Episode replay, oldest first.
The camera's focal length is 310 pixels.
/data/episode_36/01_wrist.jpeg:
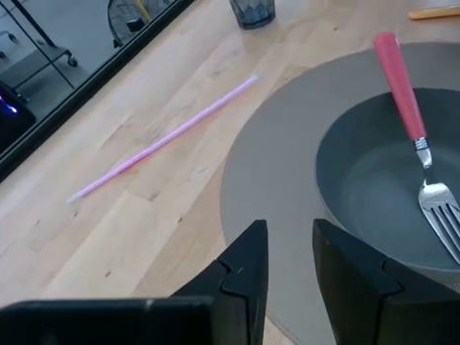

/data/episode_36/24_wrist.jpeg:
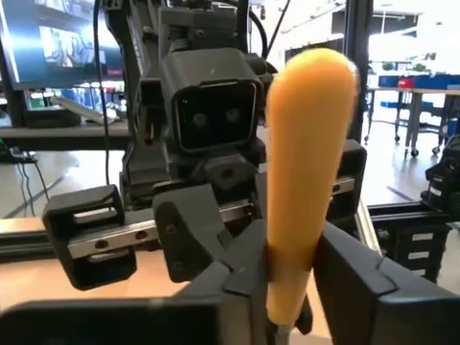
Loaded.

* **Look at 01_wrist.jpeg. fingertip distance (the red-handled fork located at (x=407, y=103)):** 19.6 cm
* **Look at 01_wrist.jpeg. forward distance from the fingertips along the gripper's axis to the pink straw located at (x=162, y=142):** 28.6 cm
